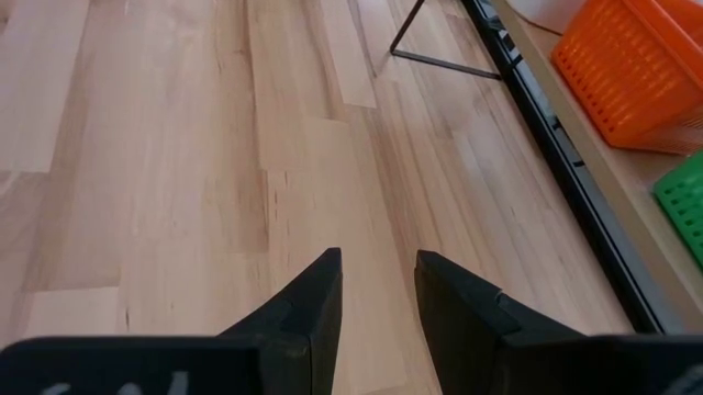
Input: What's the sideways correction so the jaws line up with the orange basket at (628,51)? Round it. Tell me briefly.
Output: For the orange basket at (628,51): 16 cm right.
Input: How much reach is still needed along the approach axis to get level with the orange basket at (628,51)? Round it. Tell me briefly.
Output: Estimated 14 cm.
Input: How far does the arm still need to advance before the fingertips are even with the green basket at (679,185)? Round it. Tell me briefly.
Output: 10 cm forward.
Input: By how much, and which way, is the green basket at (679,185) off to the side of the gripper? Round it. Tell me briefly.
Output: From here, 18 cm right.
